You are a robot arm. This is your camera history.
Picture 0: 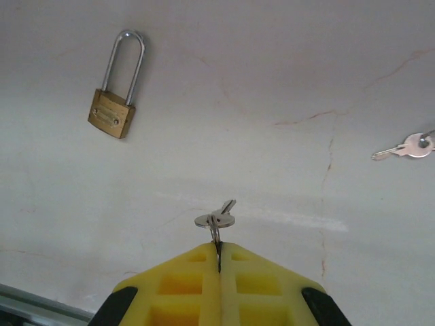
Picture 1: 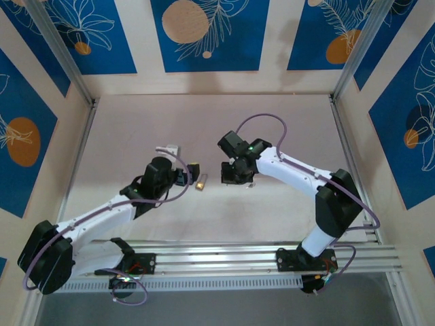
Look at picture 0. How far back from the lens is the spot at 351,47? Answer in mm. ~150 mm.
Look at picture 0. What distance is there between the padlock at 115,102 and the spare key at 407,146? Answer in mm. ~189 mm.
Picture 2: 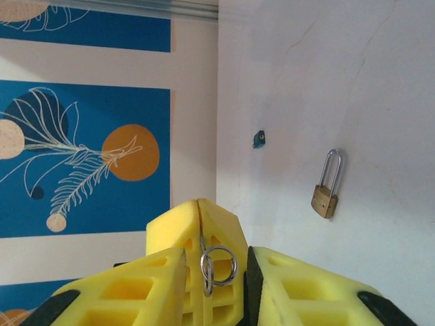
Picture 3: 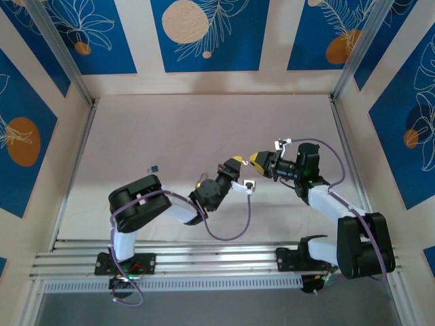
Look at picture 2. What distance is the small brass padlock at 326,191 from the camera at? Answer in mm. ~304 mm.
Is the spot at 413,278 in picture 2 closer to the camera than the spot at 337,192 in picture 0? No.
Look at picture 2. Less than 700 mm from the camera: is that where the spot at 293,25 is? Yes.
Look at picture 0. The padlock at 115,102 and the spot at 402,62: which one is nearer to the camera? The spot at 402,62.
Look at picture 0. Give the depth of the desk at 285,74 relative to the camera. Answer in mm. ~163 mm.
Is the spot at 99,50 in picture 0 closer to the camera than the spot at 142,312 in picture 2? No.
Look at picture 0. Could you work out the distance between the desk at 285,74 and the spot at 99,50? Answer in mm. ~133 mm.
